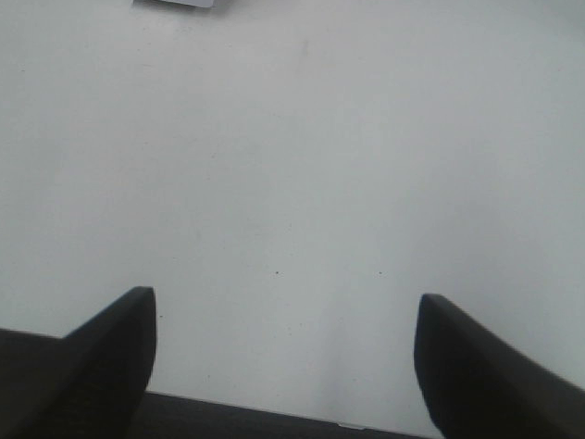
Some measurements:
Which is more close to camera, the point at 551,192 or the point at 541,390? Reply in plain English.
The nearer one is the point at 541,390.
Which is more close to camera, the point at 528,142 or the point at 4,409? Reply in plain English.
The nearer one is the point at 4,409.
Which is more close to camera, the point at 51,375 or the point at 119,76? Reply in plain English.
The nearer one is the point at 51,375.
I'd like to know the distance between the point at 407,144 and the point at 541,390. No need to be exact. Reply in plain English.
Roughly 14 inches.
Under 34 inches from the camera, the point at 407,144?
Yes.
